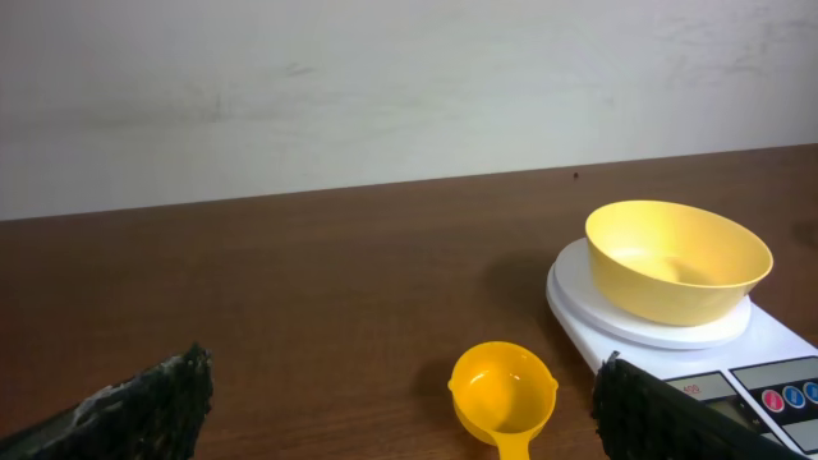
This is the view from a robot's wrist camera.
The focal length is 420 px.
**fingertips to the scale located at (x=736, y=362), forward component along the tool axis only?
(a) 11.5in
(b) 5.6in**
b

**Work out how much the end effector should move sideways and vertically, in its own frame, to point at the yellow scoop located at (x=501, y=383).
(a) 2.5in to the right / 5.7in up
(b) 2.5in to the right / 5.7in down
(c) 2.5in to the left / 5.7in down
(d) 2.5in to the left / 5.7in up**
b

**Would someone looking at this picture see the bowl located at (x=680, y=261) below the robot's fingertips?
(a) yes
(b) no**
b

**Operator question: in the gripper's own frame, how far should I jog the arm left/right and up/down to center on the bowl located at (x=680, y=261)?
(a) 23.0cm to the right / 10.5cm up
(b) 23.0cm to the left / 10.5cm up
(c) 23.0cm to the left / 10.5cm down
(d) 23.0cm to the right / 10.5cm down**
d

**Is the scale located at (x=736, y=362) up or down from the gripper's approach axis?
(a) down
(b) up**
a

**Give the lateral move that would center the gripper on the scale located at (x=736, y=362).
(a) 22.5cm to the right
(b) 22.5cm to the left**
a

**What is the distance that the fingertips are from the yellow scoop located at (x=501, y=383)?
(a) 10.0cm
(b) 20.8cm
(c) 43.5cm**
b

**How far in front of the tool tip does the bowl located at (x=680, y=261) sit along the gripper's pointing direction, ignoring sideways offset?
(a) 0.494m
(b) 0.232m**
b

